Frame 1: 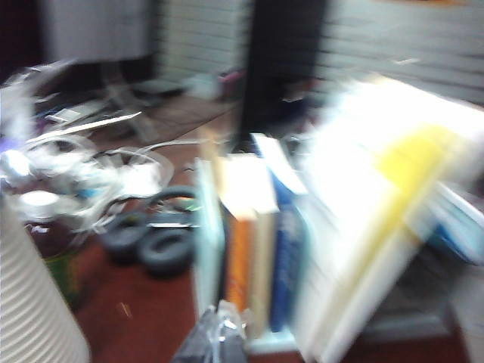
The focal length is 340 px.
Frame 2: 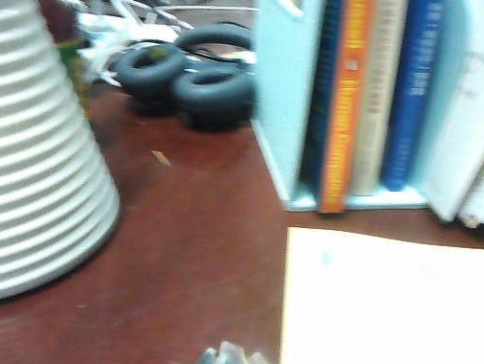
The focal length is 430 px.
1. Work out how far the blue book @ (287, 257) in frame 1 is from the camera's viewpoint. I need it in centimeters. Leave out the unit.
40.7
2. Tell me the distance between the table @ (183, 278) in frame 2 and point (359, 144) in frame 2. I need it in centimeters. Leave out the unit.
16.9
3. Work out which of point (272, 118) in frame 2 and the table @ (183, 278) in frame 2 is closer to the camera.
table @ (183, 278) in frame 2
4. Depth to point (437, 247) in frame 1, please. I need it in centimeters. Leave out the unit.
43.4
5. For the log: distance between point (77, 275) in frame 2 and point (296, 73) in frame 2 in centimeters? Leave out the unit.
20.7
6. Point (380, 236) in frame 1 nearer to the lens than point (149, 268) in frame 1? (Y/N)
Y
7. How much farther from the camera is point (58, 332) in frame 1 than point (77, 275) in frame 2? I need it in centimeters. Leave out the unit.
6.6
